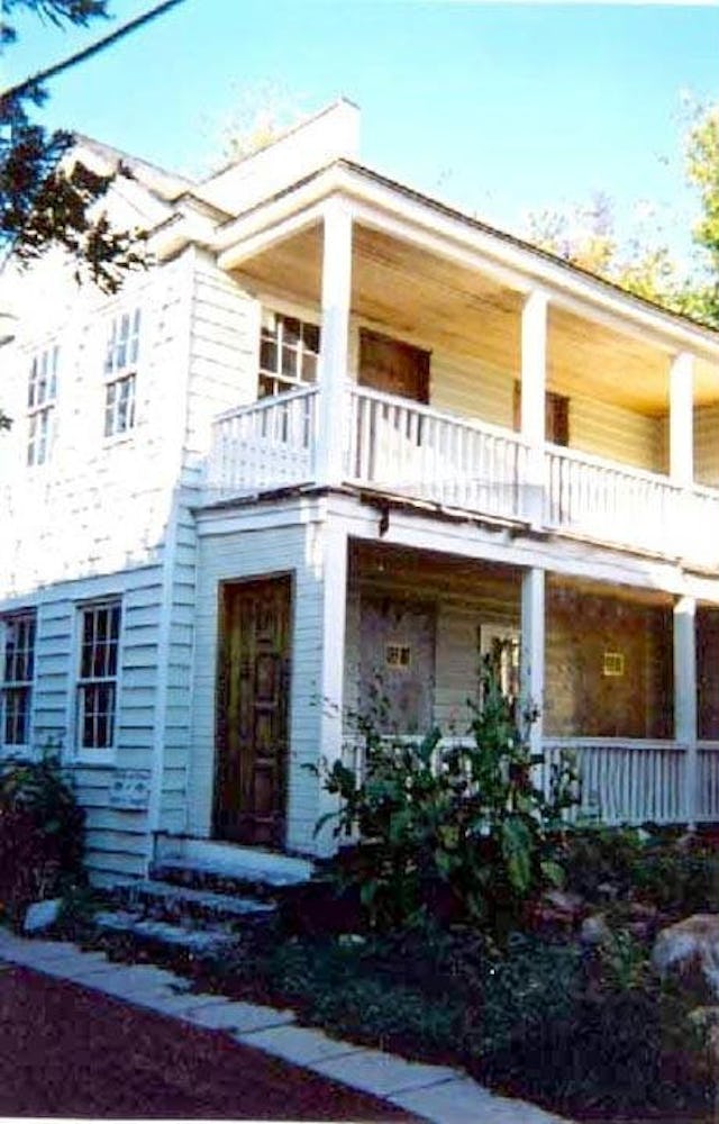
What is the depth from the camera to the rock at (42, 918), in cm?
787.1
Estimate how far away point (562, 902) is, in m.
7.219
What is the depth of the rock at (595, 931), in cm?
659.0
